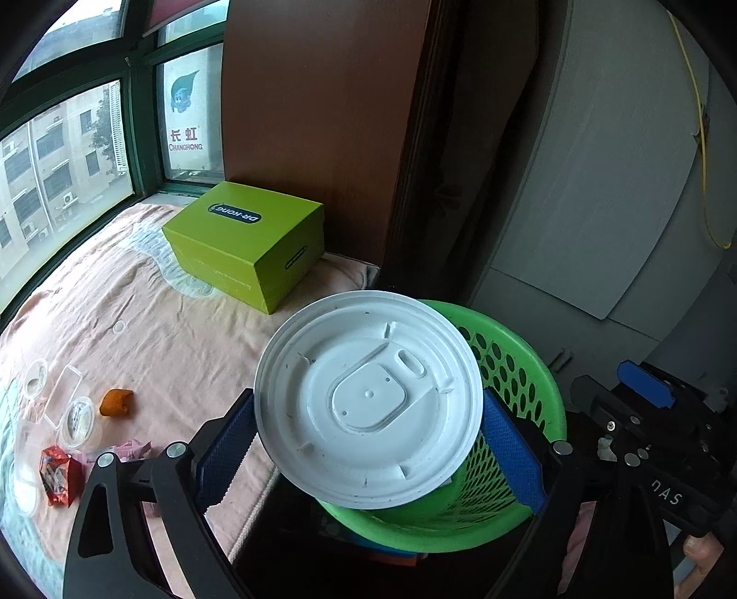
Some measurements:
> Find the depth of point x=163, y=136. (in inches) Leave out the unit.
21.0
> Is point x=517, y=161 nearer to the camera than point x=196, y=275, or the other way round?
point x=196, y=275
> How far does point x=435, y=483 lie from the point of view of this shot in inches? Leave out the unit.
3.6
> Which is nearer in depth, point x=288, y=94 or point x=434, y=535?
point x=434, y=535
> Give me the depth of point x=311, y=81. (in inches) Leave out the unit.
10.4
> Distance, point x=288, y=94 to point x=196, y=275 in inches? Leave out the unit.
11.6
